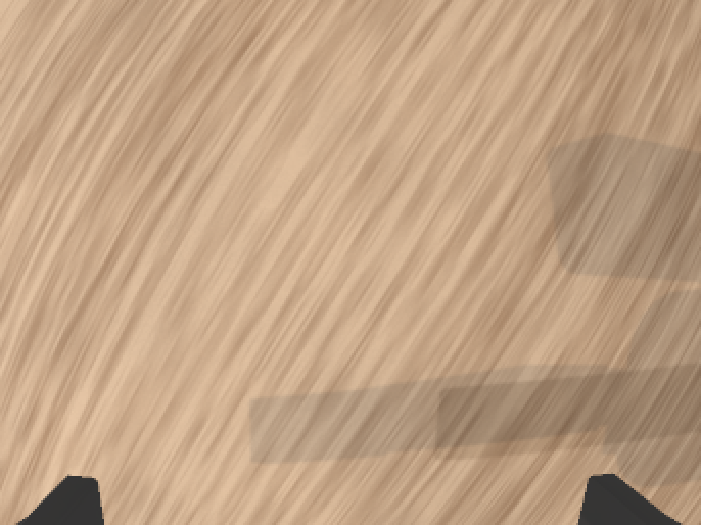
measured depth of point (391, 307): 0.129m.
point (332, 203) camera range: 0.127m.
camera depth of point (231, 221): 0.125m.
